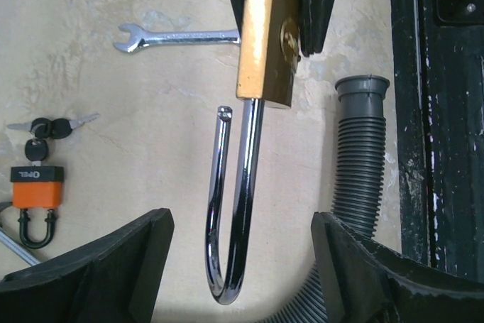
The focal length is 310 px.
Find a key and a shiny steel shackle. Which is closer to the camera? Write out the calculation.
Key: at (36, 145), depth ≈ 31.5 cm
Shiny steel shackle: at (224, 289), depth ≈ 11.2 cm
Comparison: 11.2 < 31.5
Answer: shiny steel shackle
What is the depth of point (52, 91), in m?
0.339
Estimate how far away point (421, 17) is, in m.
0.358
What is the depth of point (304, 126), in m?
0.339
